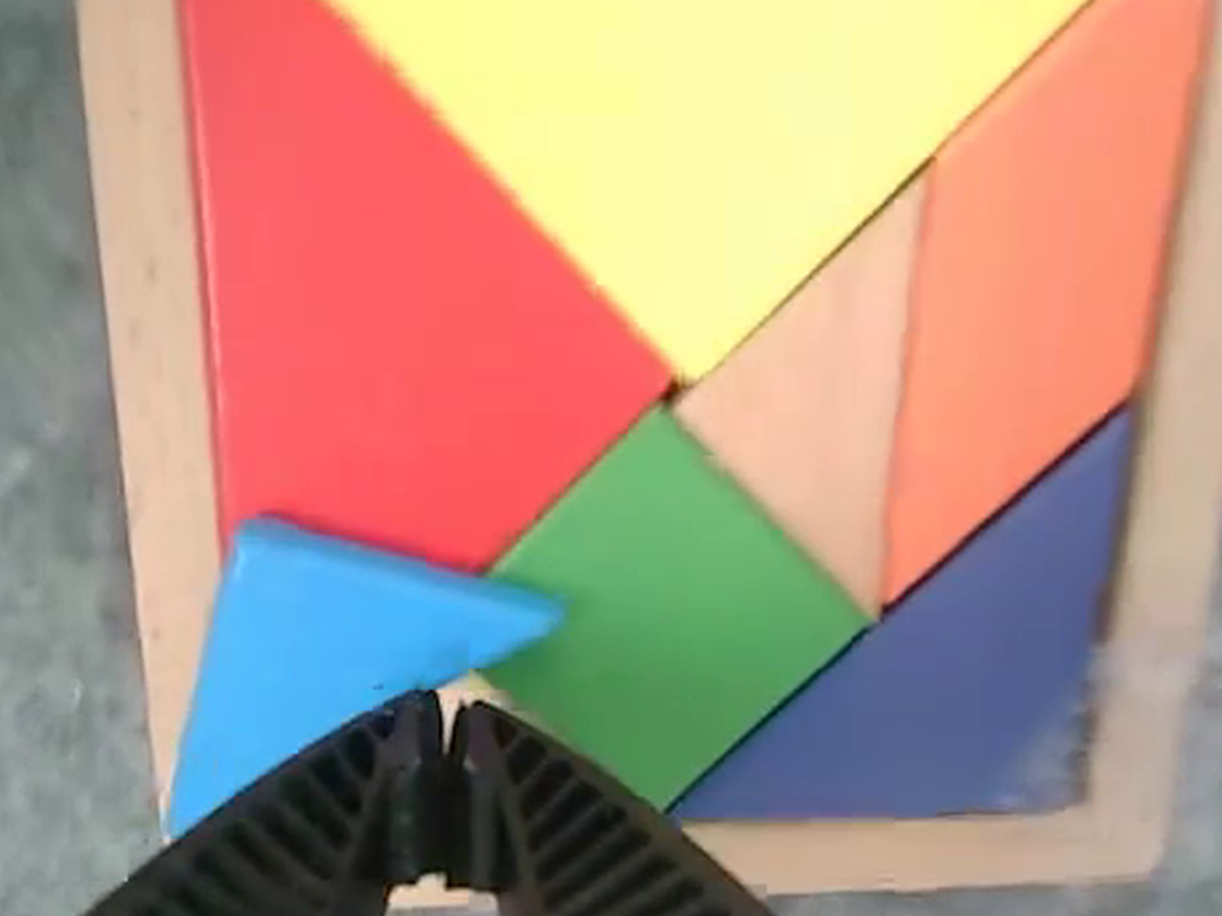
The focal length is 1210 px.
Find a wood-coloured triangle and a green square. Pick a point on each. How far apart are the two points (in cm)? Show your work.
Wood-coloured triangle: pixel (805, 408), depth ≈ 13.6 cm
Green square: pixel (674, 595), depth ≈ 13.9 cm
Gap in the image plane ≈ 2.5 cm
Depth gap = 13.9 − 13.6 = 0.3 cm
Total distance = √(gap in the image plane² + depth gap²) = √(2.5² + 0.3²) = 2.5 cm
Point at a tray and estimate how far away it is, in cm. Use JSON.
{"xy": [126, 302], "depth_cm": 12.8}
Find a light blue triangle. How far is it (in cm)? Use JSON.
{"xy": [310, 659], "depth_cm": 13.8}
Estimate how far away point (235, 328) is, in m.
0.130
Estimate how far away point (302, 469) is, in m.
0.135
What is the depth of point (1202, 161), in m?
0.128
